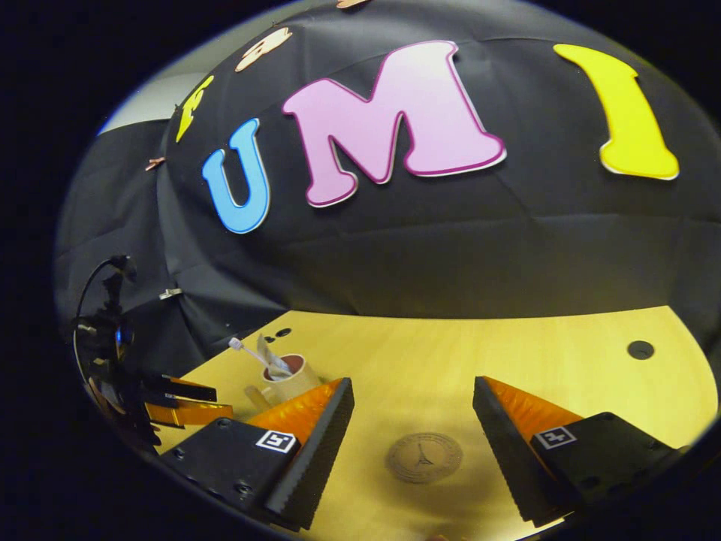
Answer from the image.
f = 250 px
What depth does the camera see the surface at 533,315 at? 35.1cm
Which of these two is further from the camera: the surface at 312,282, the surface at 325,115? the surface at 312,282
Depth to the surface at 343,394, please. 12.5cm
Is it the surface at 556,362 or the surface at 232,277 that's closer to the camera? the surface at 556,362
Distance between the surface at 312,282 and the surface at 325,115 please 42.8cm
is the camera less than 20cm away from the surface at 420,306
Reply YES or NO. NO
how far is it the surface at 556,362 to the surface at 343,394 31.0cm
